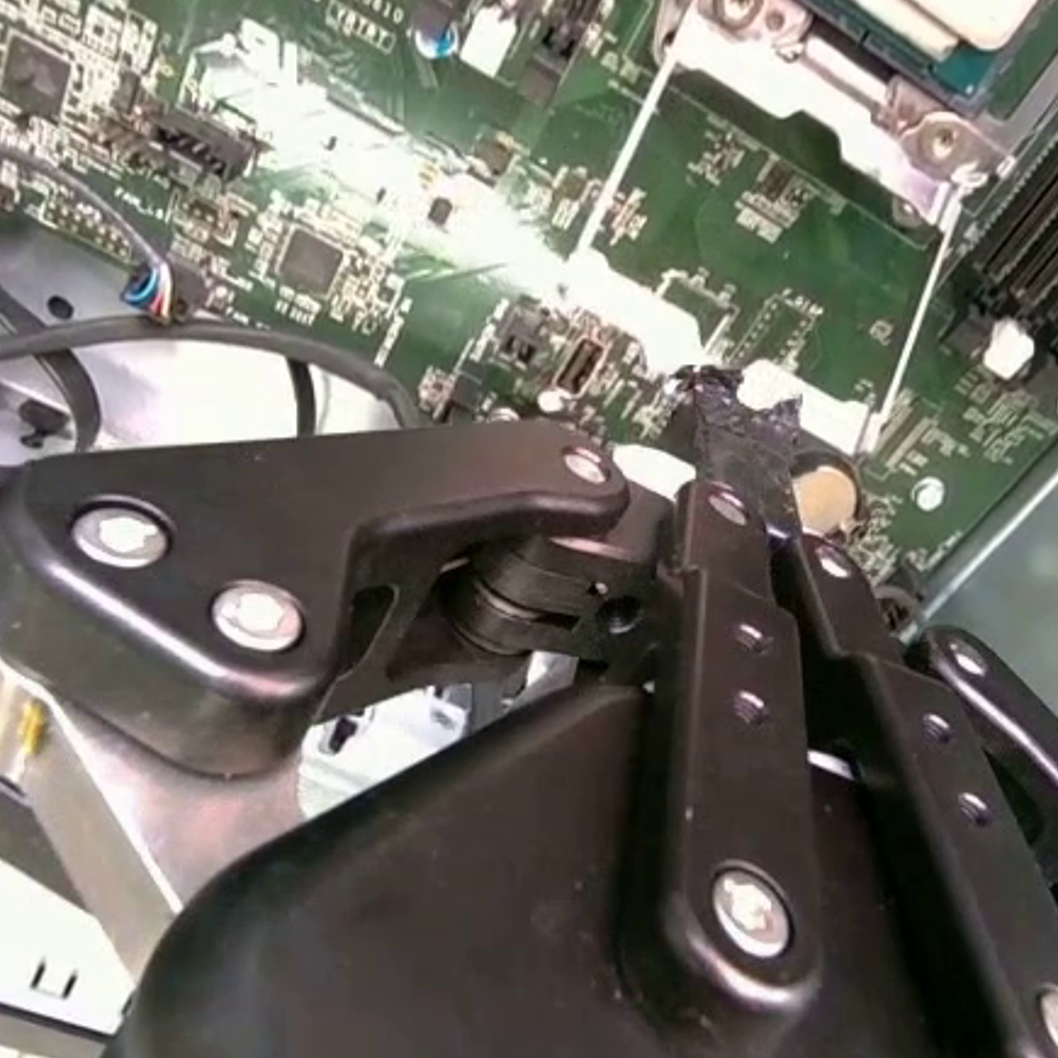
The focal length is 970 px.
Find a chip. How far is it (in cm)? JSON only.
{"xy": [32, 81], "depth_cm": 18.2}
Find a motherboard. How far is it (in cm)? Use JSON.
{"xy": [903, 178], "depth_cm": 18.1}
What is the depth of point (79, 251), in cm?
21.2
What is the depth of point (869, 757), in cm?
9.3
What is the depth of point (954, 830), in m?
0.08
